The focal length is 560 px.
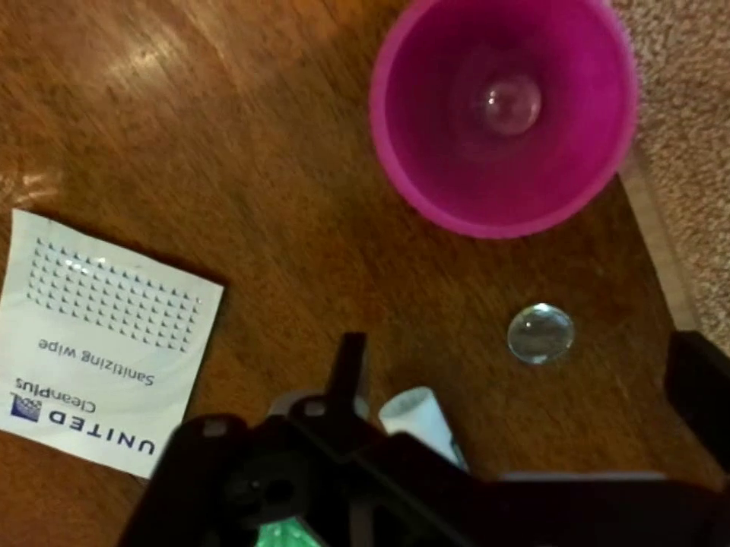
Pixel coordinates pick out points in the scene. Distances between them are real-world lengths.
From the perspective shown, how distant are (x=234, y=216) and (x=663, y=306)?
135 mm

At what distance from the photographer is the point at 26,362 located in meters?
0.19

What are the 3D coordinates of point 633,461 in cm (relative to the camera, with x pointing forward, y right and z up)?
(18.8, 9.4, -6.6)

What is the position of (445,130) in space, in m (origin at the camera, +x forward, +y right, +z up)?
(0.150, 0.022, 0.039)

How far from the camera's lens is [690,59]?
14.1cm

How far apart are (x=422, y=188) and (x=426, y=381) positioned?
77mm

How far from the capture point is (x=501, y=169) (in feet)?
0.49

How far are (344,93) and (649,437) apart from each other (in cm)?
15.1

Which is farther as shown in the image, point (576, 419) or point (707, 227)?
point (576, 419)

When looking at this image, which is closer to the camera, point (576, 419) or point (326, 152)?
point (326, 152)

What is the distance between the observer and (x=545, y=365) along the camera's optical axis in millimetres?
179

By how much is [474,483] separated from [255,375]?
0.12 m

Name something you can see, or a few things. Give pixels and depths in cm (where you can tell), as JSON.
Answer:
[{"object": "wipe sachet", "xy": [99, 343], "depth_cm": 18.8}, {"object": "pink bowl", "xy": [485, 223], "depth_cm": 13.5}, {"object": "clear glass pebble", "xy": [540, 333]}, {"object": "marker", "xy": [424, 422], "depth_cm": 17.4}]

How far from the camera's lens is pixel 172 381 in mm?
191

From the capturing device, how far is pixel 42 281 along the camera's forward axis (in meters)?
0.18

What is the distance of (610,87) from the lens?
4.83 inches

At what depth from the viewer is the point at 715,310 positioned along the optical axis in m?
0.17

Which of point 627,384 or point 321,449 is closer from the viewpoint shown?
point 321,449
